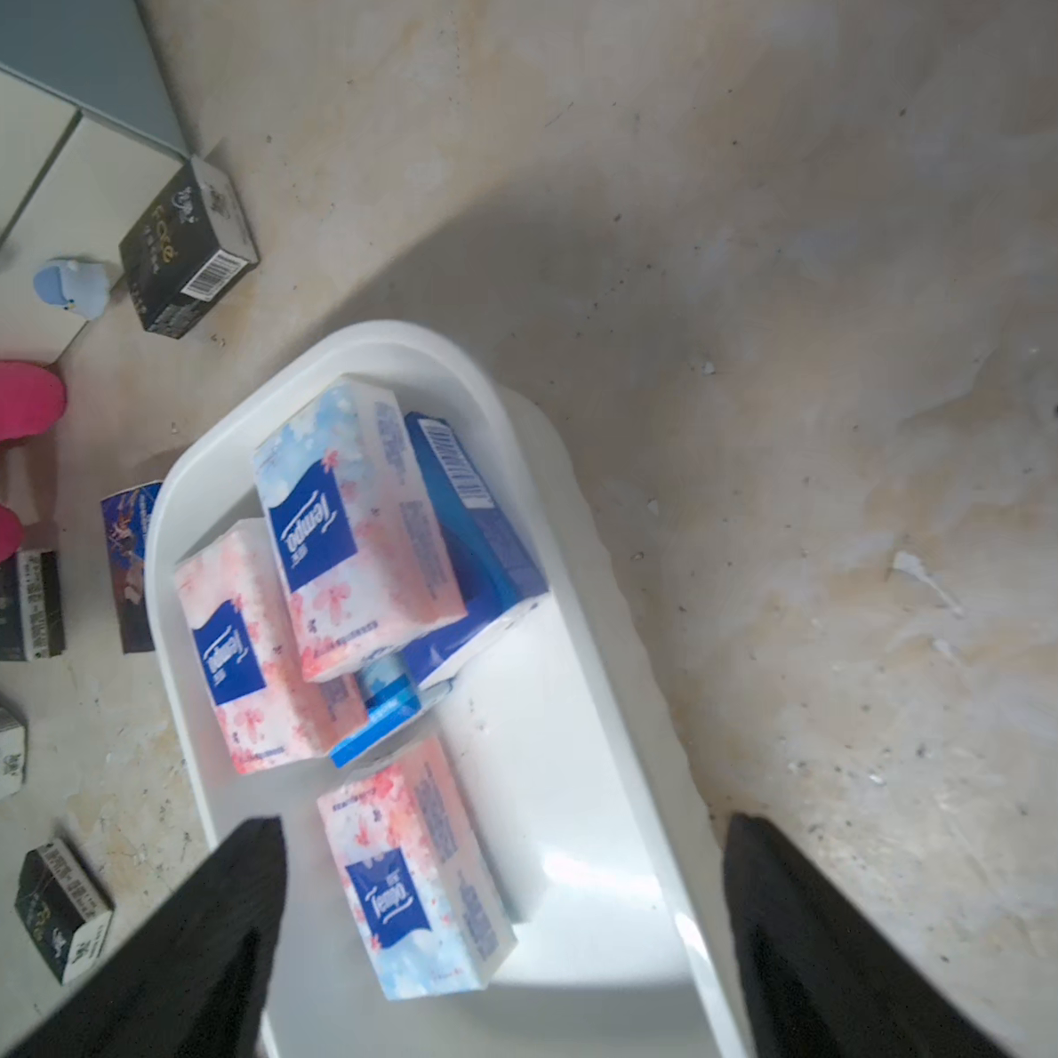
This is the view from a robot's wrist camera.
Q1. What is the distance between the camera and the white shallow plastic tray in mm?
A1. 207 millimeters

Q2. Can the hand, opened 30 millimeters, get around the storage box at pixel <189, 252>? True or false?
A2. false

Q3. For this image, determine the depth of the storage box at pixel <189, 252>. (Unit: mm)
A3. 263 millimeters

